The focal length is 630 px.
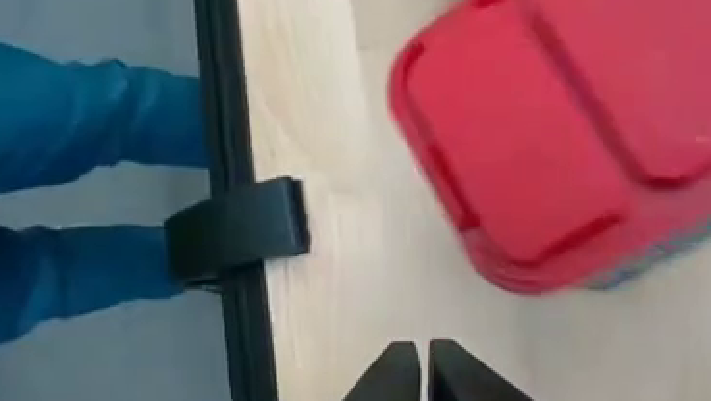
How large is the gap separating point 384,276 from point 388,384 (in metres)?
0.108

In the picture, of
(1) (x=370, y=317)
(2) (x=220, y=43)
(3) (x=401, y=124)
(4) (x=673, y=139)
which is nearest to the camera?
(4) (x=673, y=139)

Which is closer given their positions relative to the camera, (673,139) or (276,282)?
(673,139)

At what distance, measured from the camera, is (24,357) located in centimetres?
149.9

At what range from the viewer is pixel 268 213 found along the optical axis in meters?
0.205

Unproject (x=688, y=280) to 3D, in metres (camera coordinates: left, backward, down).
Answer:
(-0.082, -0.151, 0.020)

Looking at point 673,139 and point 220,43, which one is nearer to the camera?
point 673,139

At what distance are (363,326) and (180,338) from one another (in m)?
1.164

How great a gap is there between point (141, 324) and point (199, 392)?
21.2 cm

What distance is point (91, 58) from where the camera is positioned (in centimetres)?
149.9

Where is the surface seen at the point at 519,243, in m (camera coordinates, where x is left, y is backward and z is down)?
(-0.024, -0.090, 0.006)

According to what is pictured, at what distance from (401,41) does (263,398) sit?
0.124 m

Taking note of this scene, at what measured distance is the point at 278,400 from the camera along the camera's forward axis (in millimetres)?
203

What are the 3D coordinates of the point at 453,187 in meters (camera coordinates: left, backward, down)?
(-0.015, -0.097, -0.002)

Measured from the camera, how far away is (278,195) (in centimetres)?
20.4

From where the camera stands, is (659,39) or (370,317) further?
(370,317)

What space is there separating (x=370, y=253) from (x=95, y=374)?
1.377 meters

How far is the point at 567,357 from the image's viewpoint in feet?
0.531

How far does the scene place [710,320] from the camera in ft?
0.484

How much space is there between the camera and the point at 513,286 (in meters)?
0.093

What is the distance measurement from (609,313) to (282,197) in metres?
0.104

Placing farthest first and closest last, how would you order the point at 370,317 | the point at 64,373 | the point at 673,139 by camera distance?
the point at 64,373 → the point at 370,317 → the point at 673,139

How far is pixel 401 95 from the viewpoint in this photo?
0.340 feet
